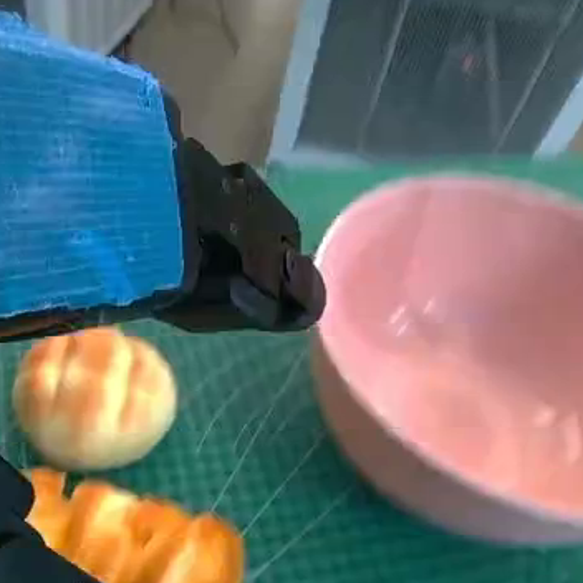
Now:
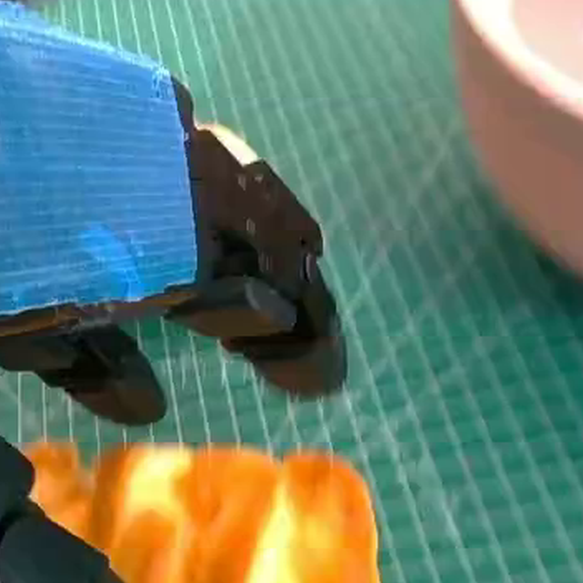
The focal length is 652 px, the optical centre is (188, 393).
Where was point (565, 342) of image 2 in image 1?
[365, 525]
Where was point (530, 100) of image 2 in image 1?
[351, 396]
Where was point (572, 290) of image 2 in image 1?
[371, 488]
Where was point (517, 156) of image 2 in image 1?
[342, 417]
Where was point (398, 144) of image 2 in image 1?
[264, 361]
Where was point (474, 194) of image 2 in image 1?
[313, 408]
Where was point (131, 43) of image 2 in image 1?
hidden
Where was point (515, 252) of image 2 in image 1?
[338, 455]
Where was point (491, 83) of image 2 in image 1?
[330, 375]
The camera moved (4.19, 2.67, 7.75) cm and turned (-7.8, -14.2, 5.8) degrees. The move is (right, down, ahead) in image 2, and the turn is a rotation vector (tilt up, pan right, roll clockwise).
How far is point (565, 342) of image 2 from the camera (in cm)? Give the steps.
Same point in image 1: (365, 525)
Lens distortion: small
With the camera's turn undone = (365, 525) rotated by (7.8, 14.2, -5.8) degrees = (560, 415)
Shift in y = 415 - 342 = 73 px
Pixels from centre = 415 - 393 = 22 px
Depth = (focal length · move down - pixels from centre · move ahead) / shift = (652 · 2.67 - 22 · 7.75) / 73 = (1740.84 - 170.5) / 73 = 1570.34 / 73 = 21.5 cm
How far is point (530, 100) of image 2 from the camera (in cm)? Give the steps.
Same point in image 1: (351, 396)
Lens distortion: small
With the camera's turn undone = (351, 396) rotated by (7.8, 14.2, -5.8) degrees = (536, 275)
Shift in y = 275 - 100 = 175 px
Pixels from centre = 275 - 393 = -118 px
Depth = (focal length · move down - pixels from centre · move ahead) / shift = (652 · 2.67 - (-118) · 7.75) / 175 = (1740.84 - (-914.5)) / 175 = 2655.34 / 175 = 15.2 cm
